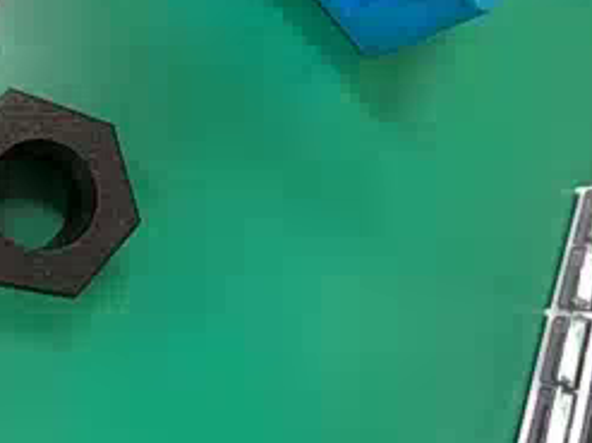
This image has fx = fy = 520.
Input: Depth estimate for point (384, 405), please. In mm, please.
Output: Roughly 426 mm.
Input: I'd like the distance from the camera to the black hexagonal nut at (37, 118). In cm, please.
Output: Roughly 21.6 cm.
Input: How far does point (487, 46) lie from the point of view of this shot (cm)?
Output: Roughly 55.7 cm.
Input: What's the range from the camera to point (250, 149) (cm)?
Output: Roughly 35.4 cm.
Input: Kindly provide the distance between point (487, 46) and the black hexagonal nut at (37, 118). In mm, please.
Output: Roughly 477 mm.
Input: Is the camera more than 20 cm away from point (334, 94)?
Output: Yes.
